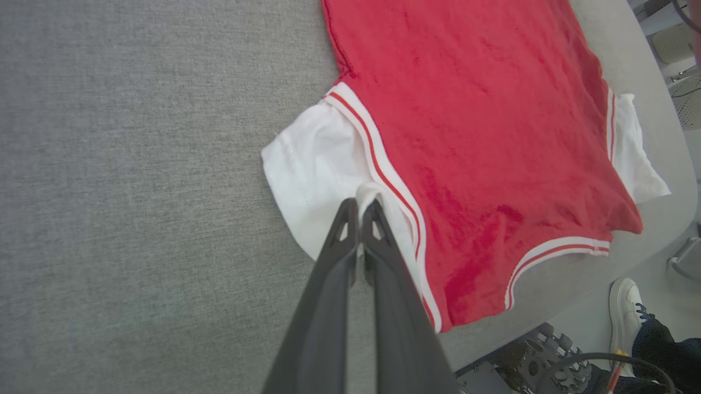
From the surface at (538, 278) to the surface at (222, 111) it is 272 mm.
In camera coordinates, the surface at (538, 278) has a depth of 225 mm.
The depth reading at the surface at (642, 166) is 288 mm.
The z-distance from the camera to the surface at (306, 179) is 146 mm.
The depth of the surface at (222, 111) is 142 mm.
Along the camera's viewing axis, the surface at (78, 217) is 115 mm out.
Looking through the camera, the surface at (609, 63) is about 326 mm away.
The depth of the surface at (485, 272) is 186 mm.
